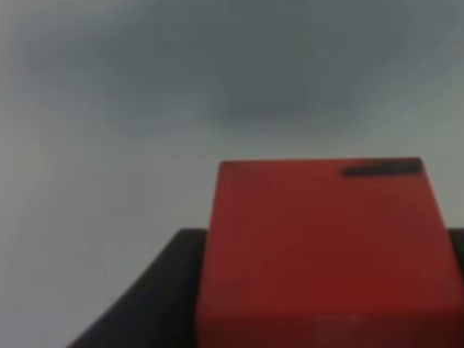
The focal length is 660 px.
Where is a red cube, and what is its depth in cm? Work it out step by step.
Location: (329, 251)
Edges: (205, 253), (452, 253)
Span in pixels = 452 - 205 = 247 px
True span ≈ 4.0 cm
Distance from the camera = focal length * true span / span in pixels = 660 * 4.0 / 247 = 10.7 cm
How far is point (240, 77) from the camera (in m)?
0.19
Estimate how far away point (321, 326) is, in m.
0.10
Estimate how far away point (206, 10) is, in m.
0.18
